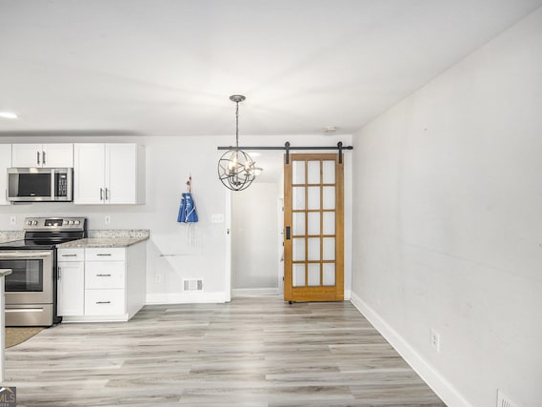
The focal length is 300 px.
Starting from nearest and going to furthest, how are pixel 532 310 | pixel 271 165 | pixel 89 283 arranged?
1. pixel 532 310
2. pixel 89 283
3. pixel 271 165

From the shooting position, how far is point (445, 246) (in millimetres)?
2240

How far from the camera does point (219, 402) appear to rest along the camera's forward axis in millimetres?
2132

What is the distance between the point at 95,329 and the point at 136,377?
1264 mm

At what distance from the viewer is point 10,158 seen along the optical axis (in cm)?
372

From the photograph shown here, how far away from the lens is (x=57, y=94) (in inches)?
101

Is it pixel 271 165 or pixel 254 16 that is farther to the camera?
pixel 271 165

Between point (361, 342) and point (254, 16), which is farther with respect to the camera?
point (361, 342)

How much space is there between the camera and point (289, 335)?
10.6 feet

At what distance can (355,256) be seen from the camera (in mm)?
4218

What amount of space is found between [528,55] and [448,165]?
0.79 metres

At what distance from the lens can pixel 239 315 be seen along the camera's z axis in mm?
3804

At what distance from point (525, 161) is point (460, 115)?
61cm

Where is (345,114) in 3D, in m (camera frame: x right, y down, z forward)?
(0.81, -0.97, 3.35)

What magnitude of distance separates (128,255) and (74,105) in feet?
5.73

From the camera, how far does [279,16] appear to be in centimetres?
154

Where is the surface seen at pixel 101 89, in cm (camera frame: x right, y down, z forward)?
(-141, -95, 247)

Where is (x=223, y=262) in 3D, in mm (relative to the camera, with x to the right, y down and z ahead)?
(-677, 832, 4259)

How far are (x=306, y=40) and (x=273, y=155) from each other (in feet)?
8.59

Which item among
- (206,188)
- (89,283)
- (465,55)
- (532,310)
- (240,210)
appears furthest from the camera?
(240,210)

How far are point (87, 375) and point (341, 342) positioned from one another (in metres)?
2.30

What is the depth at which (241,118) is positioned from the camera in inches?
135

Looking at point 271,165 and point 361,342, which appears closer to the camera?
point 361,342
